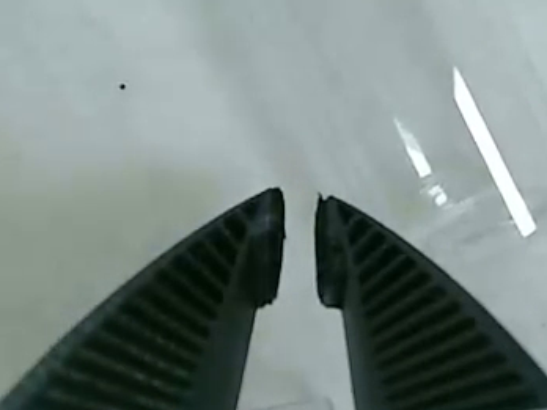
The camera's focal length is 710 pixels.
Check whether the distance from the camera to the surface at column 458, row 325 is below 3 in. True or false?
false
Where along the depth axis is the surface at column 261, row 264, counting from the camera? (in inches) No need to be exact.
Close to 5 in.
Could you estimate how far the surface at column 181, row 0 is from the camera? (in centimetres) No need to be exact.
The surface at column 181, row 0 sits about 16 cm away.
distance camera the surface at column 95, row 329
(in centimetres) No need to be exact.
The surface at column 95, row 329 sits about 10 cm away.
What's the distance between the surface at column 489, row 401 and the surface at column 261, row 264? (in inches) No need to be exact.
Roughly 2 in.
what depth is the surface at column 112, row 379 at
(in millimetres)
About 89 mm.
